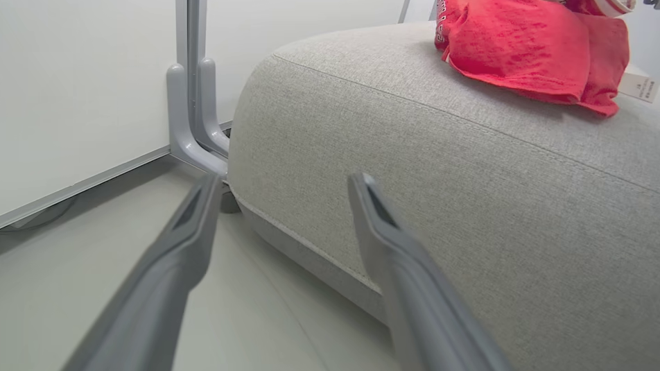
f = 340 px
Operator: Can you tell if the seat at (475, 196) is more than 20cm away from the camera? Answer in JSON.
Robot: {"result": true}
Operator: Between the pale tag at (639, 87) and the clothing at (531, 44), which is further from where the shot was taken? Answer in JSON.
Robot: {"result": "pale tag"}
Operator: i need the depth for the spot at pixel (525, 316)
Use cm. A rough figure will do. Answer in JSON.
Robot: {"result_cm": 32}
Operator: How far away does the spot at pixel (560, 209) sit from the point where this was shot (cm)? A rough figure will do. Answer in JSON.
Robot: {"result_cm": 28}
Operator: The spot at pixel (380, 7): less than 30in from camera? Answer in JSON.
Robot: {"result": false}
